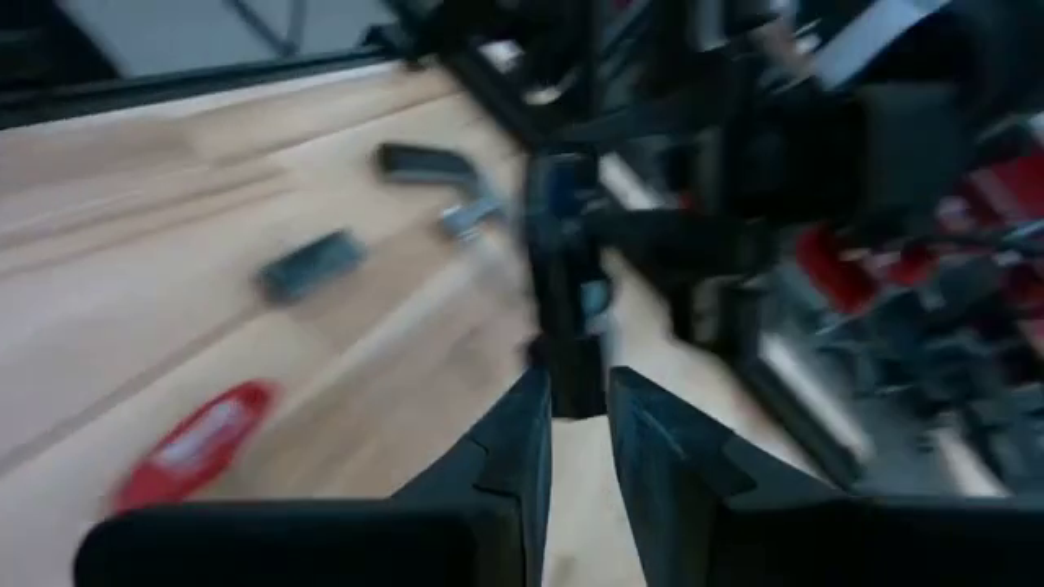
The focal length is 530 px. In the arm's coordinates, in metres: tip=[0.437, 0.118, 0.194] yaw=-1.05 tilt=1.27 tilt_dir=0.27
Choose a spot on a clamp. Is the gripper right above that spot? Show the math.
Clamp: at (563, 310)
Spot straight below the gripper: below the image
Offset right in the image ≈ 0.011 m
Offset up in the image ≈ 0.039 m
Image right, in the arm's axes = (cos(yaw), sin(yaw)) = (cos(-1.05), sin(-1.05)) = (0.498, -0.867)
Image up, in the arm's axes = (-sin(yaw), cos(yaw)) = (0.867, 0.498)
Move = offset right * image right + offset up * image up = 0.011 * (0.498, -0.867) + 0.039 * (0.867, 0.498) = (0.039, 0.010) m
New position = tip + move = (0.437, 0.118) + (0.039, 0.010) = (0.476, 0.128) m
Length of the move = sqrt(0.039^2 + 0.010^2) = 0.040 m
Lined up (within 0.02 m)? 0.040 >= 0.02, so no
